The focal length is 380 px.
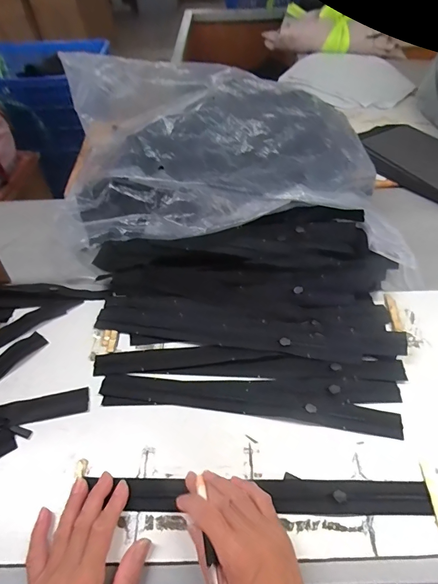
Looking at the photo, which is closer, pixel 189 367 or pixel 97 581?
pixel 97 581

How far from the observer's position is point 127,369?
19.05 inches

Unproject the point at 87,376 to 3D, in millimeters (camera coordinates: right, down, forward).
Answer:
(-165, 106, 474)

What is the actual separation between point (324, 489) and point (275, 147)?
454mm

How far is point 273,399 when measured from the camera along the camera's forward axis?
45.0cm

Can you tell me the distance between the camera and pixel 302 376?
46.5 centimetres

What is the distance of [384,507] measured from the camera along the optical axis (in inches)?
14.77

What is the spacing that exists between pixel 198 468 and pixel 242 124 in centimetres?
47.2

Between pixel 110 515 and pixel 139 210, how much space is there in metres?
0.39

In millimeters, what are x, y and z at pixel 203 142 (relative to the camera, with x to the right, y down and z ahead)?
(-23, -220, 557)

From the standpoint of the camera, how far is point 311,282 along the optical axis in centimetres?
51.8

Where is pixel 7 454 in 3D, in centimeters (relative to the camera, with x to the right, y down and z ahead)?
(-23.6, 18.1, 42.1)

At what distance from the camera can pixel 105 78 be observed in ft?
2.23

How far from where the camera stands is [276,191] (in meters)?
0.50

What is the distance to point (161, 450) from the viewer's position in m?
0.42

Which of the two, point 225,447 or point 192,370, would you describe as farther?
point 192,370

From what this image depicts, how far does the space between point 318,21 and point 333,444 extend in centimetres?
120.0

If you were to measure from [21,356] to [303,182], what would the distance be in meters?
0.44

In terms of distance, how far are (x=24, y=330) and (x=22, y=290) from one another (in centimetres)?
7.2

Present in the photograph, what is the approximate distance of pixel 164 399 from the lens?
45.7 centimetres

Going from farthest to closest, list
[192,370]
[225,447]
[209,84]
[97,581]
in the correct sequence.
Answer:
[209,84] → [192,370] → [225,447] → [97,581]

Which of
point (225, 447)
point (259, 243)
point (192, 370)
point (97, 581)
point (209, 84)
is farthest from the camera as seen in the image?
point (209, 84)

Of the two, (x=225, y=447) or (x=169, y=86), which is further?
(x=169, y=86)
